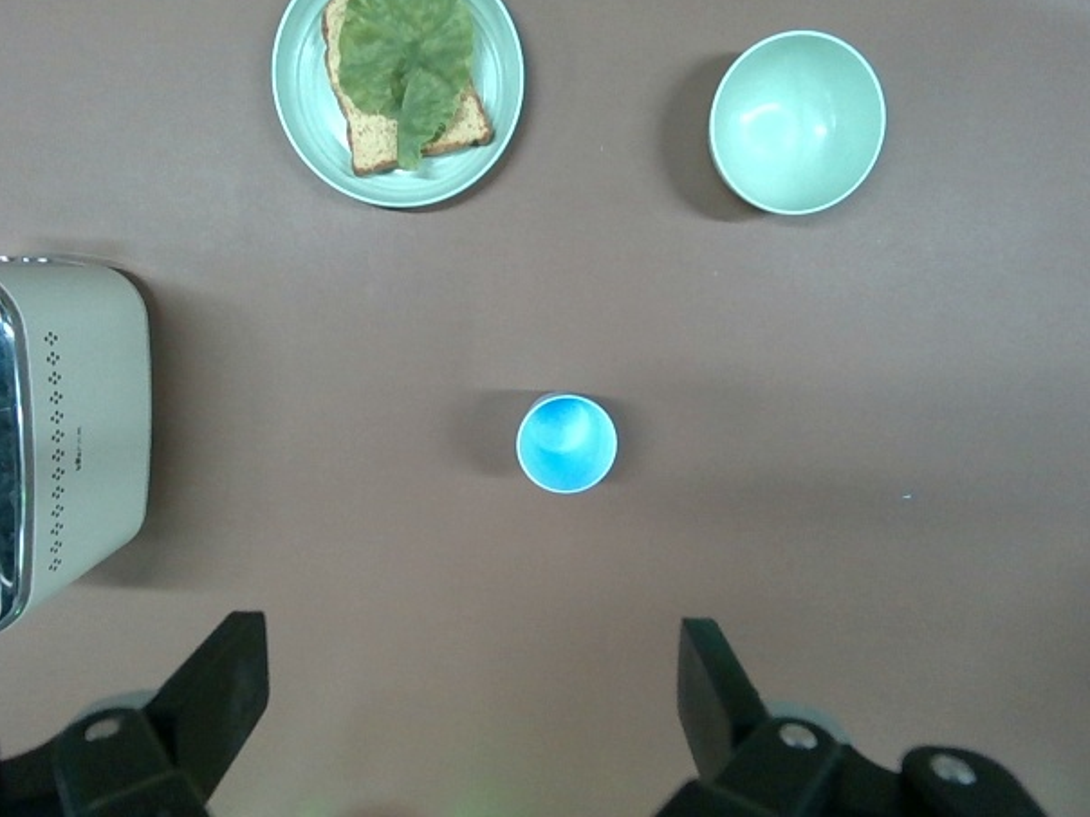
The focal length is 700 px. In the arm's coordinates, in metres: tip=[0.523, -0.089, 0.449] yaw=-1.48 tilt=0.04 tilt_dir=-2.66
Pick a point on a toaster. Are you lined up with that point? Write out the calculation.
Toaster: pixel (40, 338)
Where the gripper would land: (499, 398)
Offset right in the image ≈ -0.295 m
Offset up in the image ≈ 0.067 m
Image right, in the arm's axes = (cos(yaw), sin(yaw)) = (cos(-1.48), sin(-1.48)) = (0.091, -0.996)
Image up, in the arm's axes = (-sin(yaw), cos(yaw)) = (0.996, 0.091)
Move = offset right * image right + offset up * image up = -0.295 * (0.091, -0.996) + 0.067 * (0.996, 0.091) = (0.040, 0.300) m
Goal = tip + move = (0.523, -0.089) + (0.040, 0.300) = (0.563, 0.211) m
Length of the move = sqrt(0.040^2 + 0.300^2) = 0.303 m
Lined up (within 0.02 m)? 0.303 >= 0.02, so no
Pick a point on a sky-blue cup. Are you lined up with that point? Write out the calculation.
Sky-blue cup: pixel (567, 437)
Where the gripper would land: (499, 398)
Offset right in the image ≈ 0.058 m
Offset up in the image ≈ -0.033 m
Image right, in the arm's axes = (cos(yaw), sin(yaw)) = (cos(-1.48), sin(-1.48)) = (0.091, -0.996)
Image up, in the arm's axes = (-sin(yaw), cos(yaw)) = (0.996, 0.091)
Move = offset right * image right + offset up * image up = 0.058 * (0.091, -0.996) + (-0.033) * (0.996, 0.091) = (-0.028, -0.061) m
Goal = tip + move = (0.523, -0.089) + (-0.028, -0.061) = (0.495, -0.150) m
Length of the move = sqrt((-0.028)^2 + (-0.061)^2) = 0.067 m
Lined up (within 0.02 m)? 0.067 >= 0.02, so no
